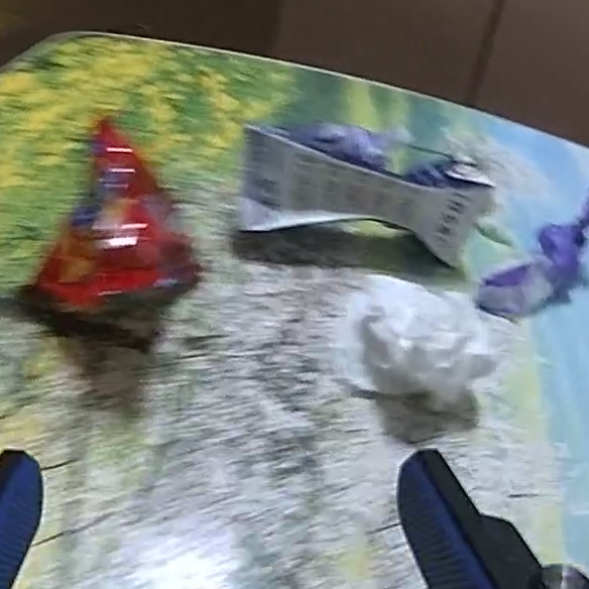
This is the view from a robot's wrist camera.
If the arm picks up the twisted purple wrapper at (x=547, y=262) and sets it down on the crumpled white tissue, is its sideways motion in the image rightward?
no

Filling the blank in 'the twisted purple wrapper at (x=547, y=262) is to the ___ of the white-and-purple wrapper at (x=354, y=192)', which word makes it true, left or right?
right

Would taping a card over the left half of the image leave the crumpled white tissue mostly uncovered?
yes

